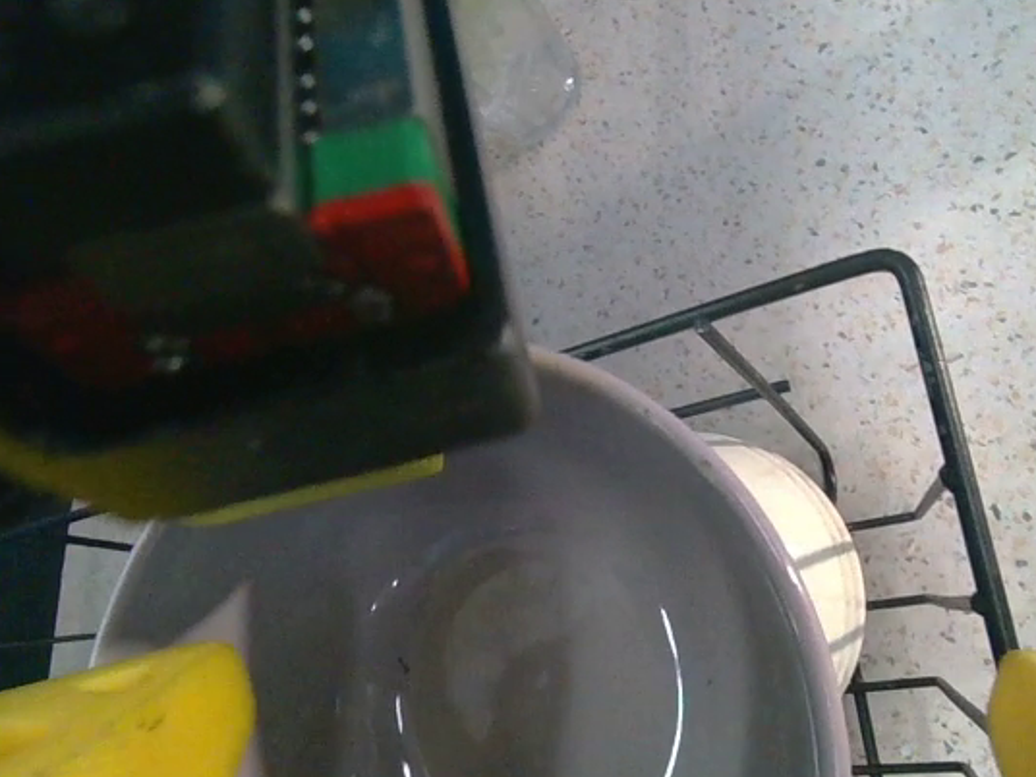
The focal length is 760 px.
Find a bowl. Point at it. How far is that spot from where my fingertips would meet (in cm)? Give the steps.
Where the fingertips would meet: pixel (615, 691), depth ≈ 9.3 cm
Bowl: pixel (542, 658), depth ≈ 14.8 cm
Ahead = object depth - fingertip depth = 14.8 - 9.3 = 5.5 cm
Right of the fingertips ≈ -1.4 cm
Down from the fingertips ≈ 1.4 cm
Distance = sqrt(ahead^2 + right^2 + down^2) = sqrt(5.5^2 + (-1.4)^2 + 1.4^2) = 5.8 cm
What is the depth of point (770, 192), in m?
0.308
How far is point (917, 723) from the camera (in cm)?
25.2
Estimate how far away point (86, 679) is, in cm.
8.0
